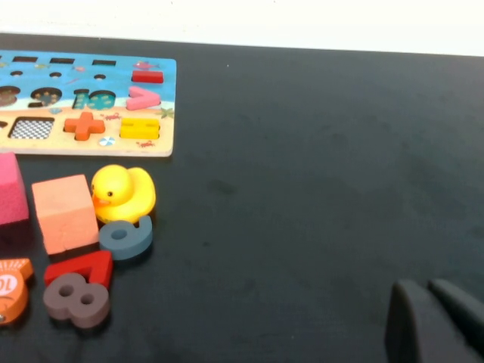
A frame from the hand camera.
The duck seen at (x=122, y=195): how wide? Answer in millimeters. approx. 39 millimeters
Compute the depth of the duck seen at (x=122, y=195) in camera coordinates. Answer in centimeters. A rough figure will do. approx. 28 centimeters
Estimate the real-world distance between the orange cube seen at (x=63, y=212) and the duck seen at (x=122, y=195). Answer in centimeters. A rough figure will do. approx. 4 centimeters
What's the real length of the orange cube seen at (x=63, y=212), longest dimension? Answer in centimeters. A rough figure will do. approx. 4 centimeters
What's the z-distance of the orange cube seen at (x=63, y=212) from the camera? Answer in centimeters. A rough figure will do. approx. 26 centimeters
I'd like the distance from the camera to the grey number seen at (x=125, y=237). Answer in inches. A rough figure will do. approx. 11 inches
